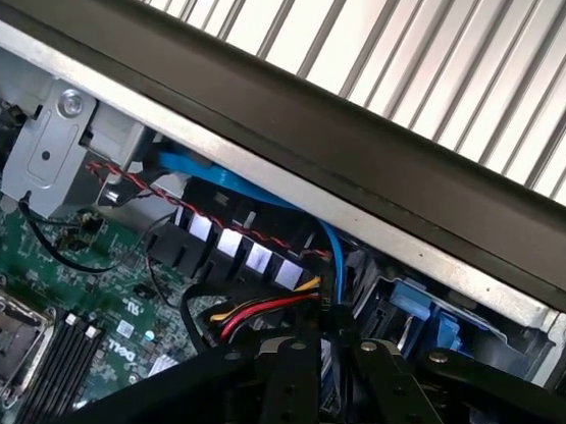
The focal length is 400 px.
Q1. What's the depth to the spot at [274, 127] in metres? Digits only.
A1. 0.164

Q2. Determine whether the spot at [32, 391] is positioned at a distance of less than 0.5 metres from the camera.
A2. Yes

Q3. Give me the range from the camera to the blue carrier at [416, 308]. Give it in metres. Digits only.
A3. 0.164

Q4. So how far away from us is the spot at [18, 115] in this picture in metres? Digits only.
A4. 0.262

